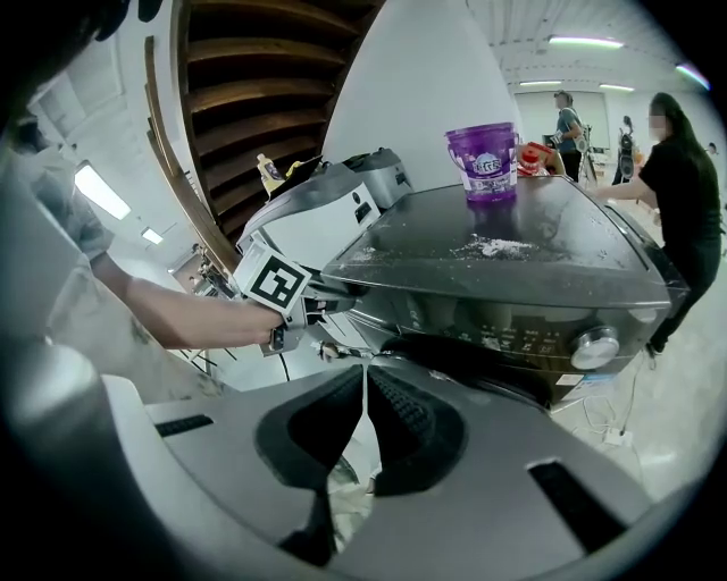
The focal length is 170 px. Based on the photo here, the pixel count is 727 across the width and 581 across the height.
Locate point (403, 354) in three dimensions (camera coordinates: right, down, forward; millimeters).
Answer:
(80, 153, 350)

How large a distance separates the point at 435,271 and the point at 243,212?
6.035ft

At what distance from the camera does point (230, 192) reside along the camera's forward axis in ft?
3.750

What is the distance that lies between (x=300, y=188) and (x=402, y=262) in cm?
50.6

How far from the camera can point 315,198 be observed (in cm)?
56.7

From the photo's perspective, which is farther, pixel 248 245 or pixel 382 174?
pixel 382 174

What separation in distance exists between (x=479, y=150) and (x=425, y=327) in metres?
0.395

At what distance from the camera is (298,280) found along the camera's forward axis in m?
0.213

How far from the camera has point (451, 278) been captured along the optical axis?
22.3cm

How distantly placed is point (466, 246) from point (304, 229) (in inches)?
21.04

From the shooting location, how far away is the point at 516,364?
20.4cm

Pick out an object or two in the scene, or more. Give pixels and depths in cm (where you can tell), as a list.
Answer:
- control dial (596, 346)
- purple tub (483, 161): 28.7 cm
- person (682, 194)

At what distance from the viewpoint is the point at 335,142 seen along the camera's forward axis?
1466 mm

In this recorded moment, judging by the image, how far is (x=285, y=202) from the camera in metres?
0.558

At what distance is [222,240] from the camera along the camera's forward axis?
121.8 cm

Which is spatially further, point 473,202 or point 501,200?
point 473,202

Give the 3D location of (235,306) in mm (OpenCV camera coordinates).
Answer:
(-175, 31, 194)

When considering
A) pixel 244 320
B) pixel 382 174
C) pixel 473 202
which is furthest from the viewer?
pixel 382 174
